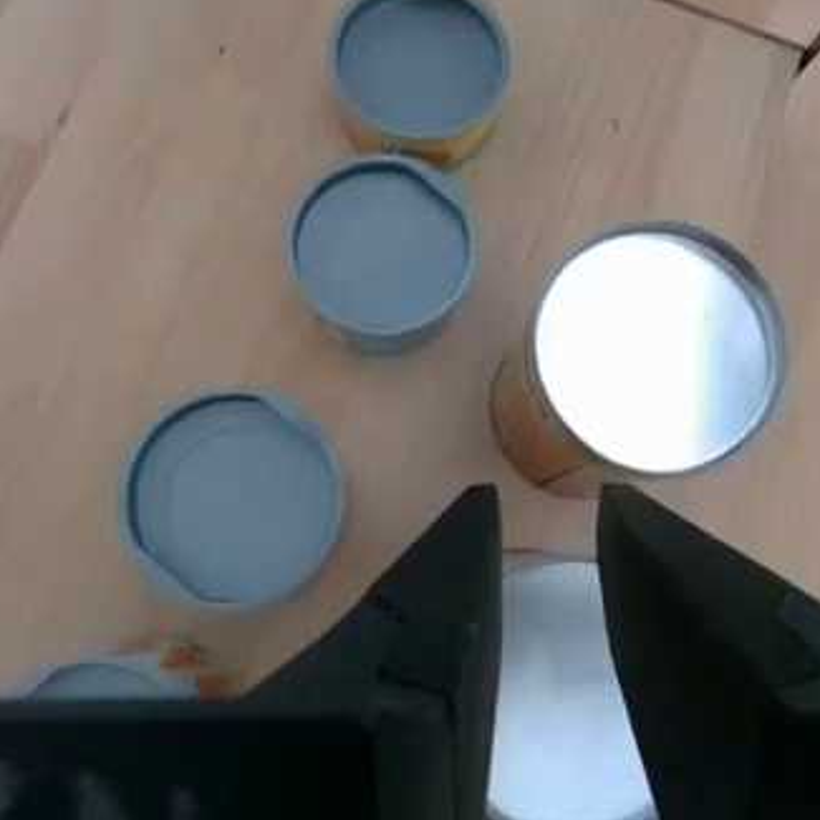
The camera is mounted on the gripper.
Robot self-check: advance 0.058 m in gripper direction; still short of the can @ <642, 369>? Yes.
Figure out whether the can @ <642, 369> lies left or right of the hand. right
